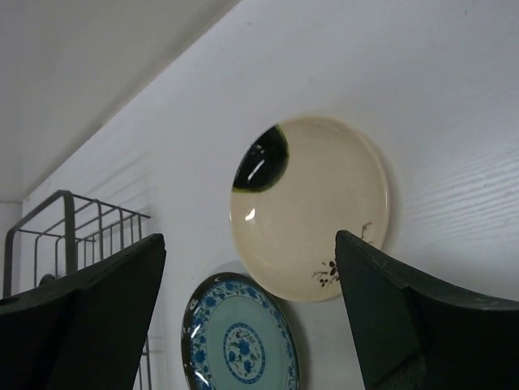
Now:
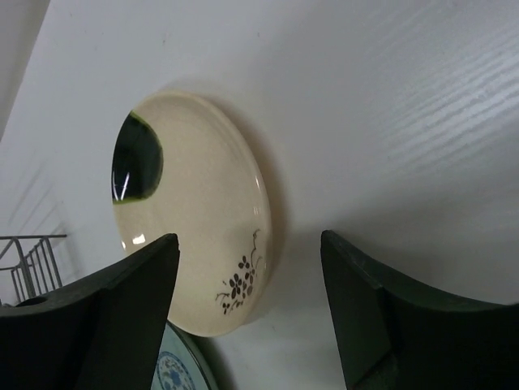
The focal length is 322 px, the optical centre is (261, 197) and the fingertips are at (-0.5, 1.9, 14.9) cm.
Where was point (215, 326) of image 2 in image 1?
[312, 295]
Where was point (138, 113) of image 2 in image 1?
[281, 126]
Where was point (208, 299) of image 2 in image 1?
[305, 275]
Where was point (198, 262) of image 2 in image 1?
[301, 245]
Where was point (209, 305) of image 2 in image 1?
[306, 280]
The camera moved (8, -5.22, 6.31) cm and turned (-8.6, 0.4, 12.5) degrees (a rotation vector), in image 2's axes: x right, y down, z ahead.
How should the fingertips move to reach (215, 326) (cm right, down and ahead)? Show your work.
In image 1: (312, 295)
Lens distortion: small
Corrected for the turn = (312, 295) rotated by (8.6, -0.4, -12.5) degrees = (322, 232)
Disparity in x = 322 − 215 = 107 px
Pixels from centre = 322 − 261 = 61 px
Depth = (focal length × move right − pixels from centre × move ahead) / disparity = (322 × 8 − 61 × 6.31) / 107 = (2576 − 384.91) / 107 = 2191.09 / 107 = 20.5 cm
Right of the camera = (x − centre x) × depth / focal length = (215 − 261) × 20.5 / 322 = -2.9 cm
Down from the camera = (y − centre y) × depth / focal length = (326 − 197) × 20.5 / 322 = 8.2 cm
From the fingertips = (right, down, depth) − fingertips = (-2.9, 8.2, 20.5) − (-0.5, 1.9, 14.9) = (-2.4, 6.3, 5.6) cm
Between the fingers? no
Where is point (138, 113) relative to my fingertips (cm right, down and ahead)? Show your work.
In image 1: (281, 126)
Lens distortion: small
Corrected for the turn = (281, 126) rotated by (8.6, -0.4, -12.5) degrees = (258, 71)
Disparity in x = 258 − 138 = 120 px
Pixels from centre = 258 − 261 = -3 px
Depth = (focal length × move right − pixels from centre × move ahead) / disparity = (322 × 8 − (-3) × 6.31) / 120 = (2576 − (-18.93)) / 120 = 2594.93 / 120 = 21.6 cm
Right of the camera = (x − centre x) × depth / focal length = (138 − 261) × 21.6 / 322 = -8.3 cm
Down from the camera = (y − centre y) × depth / focal length = (113 − 197) × 21.6 / 322 = -5.6 cm
From the fingertips = (right, down, depth) − fingertips = (-8.3, -5.6, 21.6) − (-0.5, 1.9, 14.9) = (-7.8, -7.5, 6.7) cm
Between the fingers? no
